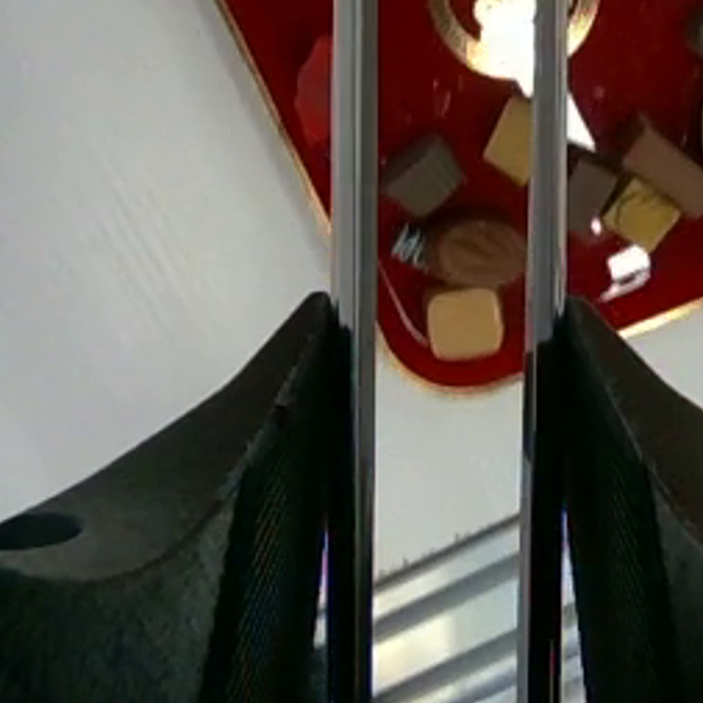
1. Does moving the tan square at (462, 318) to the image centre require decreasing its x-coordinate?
yes
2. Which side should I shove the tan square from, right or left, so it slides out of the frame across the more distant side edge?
right
